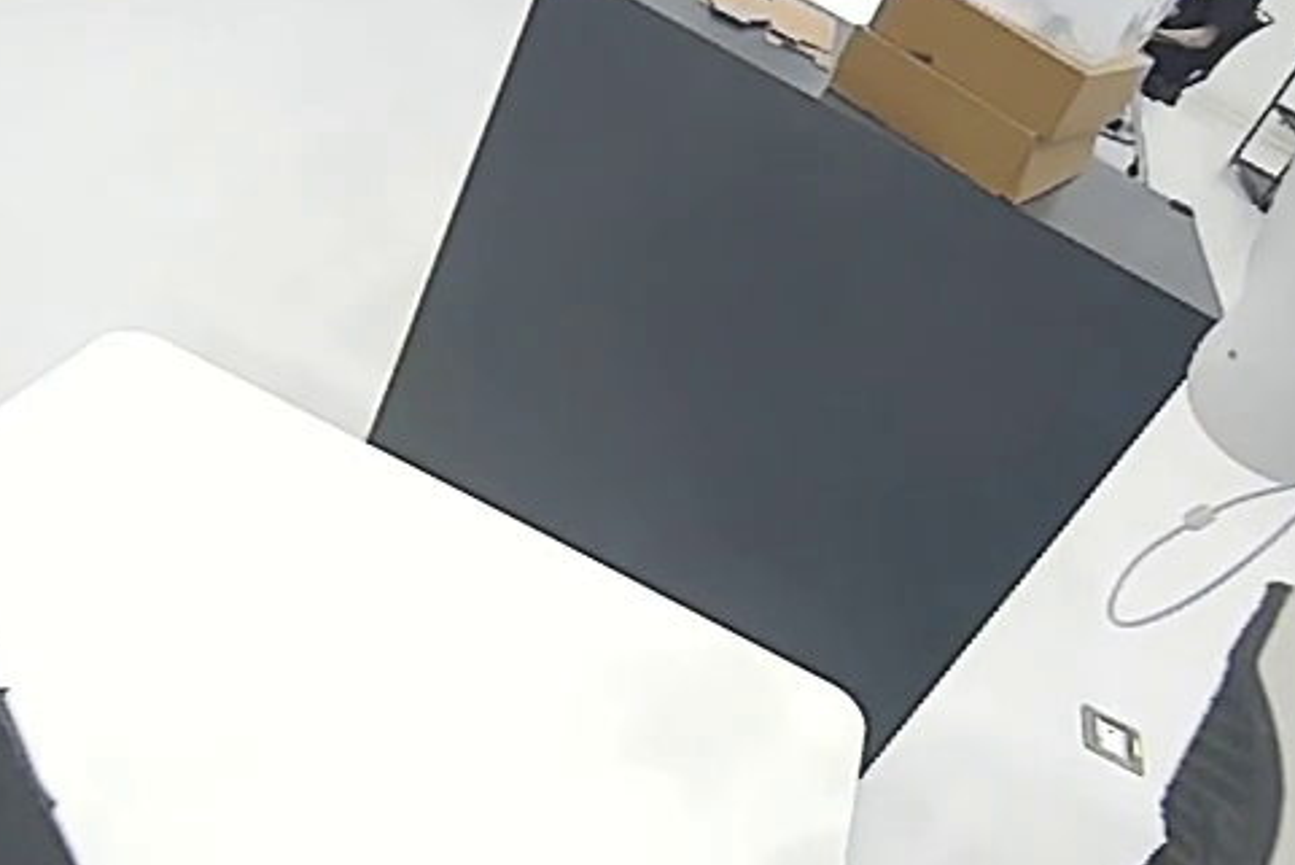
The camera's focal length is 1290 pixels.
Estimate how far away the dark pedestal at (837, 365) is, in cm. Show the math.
True span ~ 71.0 cm
Opposite edges: (482, 135), (1070, 516)
Span in pixels = sqrt((1070 - 482)**2 + (516 - 135)**2) = 701 px
Depth = focal length * true span / span in pixels = 1290 * 71.0 / 701 = 130.7 cm
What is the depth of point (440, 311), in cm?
141.0
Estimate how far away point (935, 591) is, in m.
1.404
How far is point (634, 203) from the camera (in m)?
1.281
